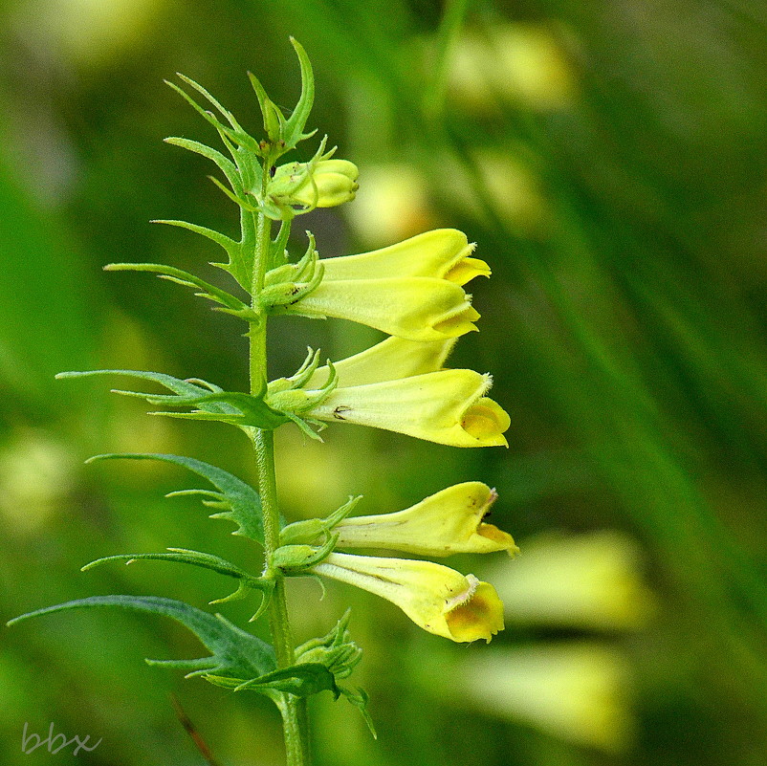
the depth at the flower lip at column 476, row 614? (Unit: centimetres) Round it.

About 9 centimetres

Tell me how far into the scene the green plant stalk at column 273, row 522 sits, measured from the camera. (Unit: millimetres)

About 89 millimetres

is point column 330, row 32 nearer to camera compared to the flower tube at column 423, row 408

No

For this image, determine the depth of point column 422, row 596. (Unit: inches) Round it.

About 4 inches

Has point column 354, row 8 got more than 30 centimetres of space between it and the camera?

No

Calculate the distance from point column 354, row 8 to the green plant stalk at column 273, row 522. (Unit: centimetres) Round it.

About 6 centimetres

